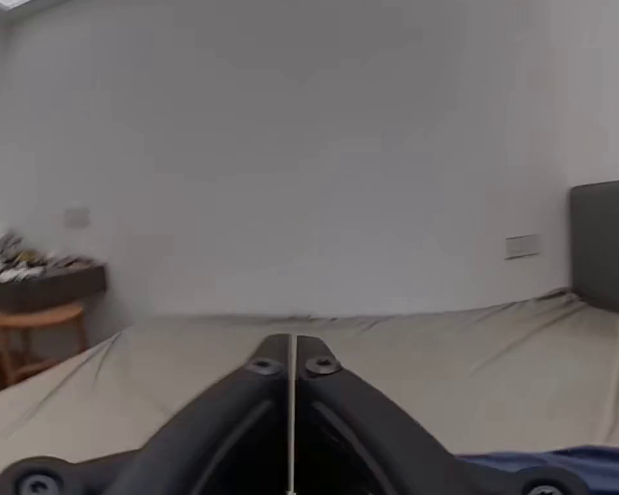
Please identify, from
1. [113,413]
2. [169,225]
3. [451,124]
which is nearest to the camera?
[113,413]

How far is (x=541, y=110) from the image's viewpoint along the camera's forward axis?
1431 mm

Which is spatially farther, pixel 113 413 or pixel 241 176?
pixel 241 176

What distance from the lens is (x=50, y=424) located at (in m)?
0.684

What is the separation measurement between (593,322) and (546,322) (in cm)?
18.5

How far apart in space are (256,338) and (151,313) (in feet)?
2.152

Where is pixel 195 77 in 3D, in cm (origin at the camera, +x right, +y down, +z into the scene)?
(-54.6, -79.2, 156.4)

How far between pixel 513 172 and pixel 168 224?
63.27 inches

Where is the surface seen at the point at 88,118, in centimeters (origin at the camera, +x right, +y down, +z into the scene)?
(-118.1, -64.2, 163.9)

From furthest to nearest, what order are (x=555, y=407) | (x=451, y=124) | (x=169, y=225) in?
(x=169, y=225) → (x=451, y=124) → (x=555, y=407)

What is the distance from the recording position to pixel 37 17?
1.616 meters

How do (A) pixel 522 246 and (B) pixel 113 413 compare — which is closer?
(B) pixel 113 413

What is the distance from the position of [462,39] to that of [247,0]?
107.0cm

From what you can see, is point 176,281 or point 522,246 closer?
point 522,246

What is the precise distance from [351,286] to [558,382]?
946 millimetres

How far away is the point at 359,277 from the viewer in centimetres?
159.4

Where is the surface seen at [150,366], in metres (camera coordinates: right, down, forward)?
(-0.508, 0.407, 1.111)

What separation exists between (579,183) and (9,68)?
3.336 meters

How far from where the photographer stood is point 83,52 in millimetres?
1607

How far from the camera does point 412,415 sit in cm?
80.7

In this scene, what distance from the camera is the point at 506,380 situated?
88.4cm

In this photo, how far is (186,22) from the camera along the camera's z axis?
1.539 metres

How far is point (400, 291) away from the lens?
158.5cm
